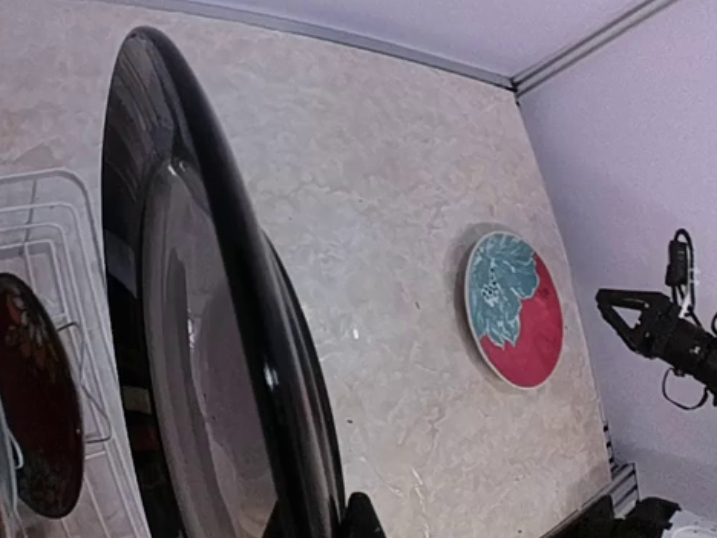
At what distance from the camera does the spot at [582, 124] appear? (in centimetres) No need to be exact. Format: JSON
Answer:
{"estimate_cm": 90}
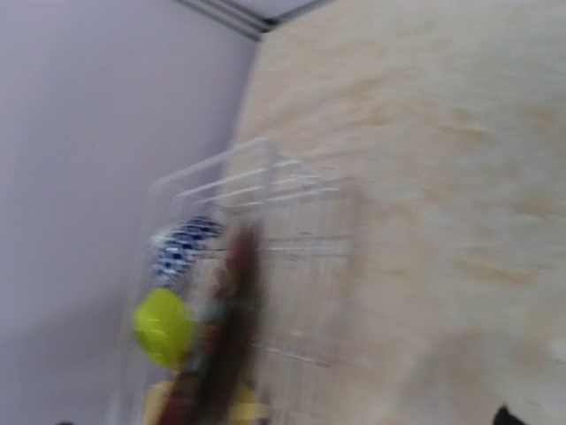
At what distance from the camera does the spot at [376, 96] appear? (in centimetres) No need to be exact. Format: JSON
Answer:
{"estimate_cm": 47}
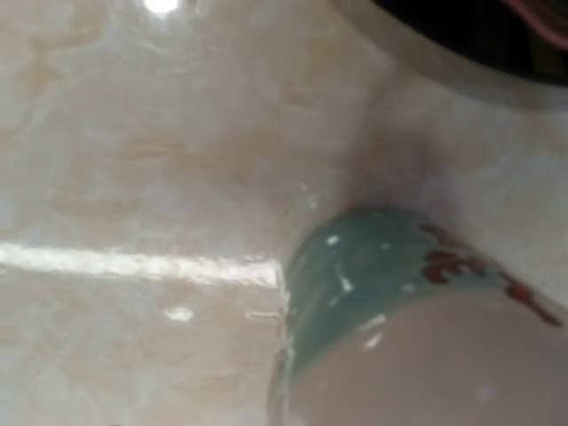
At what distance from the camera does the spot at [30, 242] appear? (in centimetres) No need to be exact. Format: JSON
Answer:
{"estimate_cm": 17}
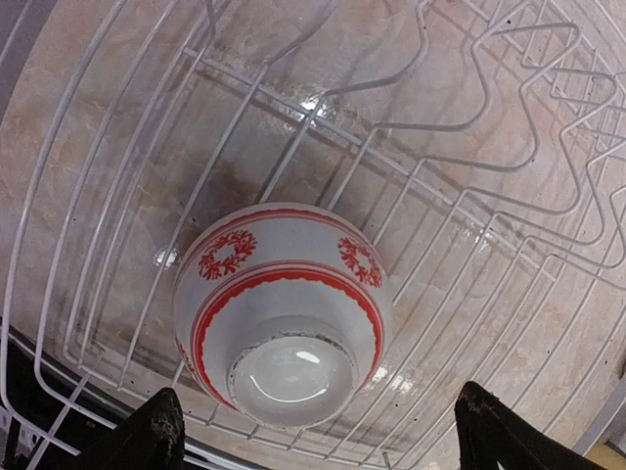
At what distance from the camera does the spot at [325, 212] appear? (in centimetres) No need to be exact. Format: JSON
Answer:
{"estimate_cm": 16}
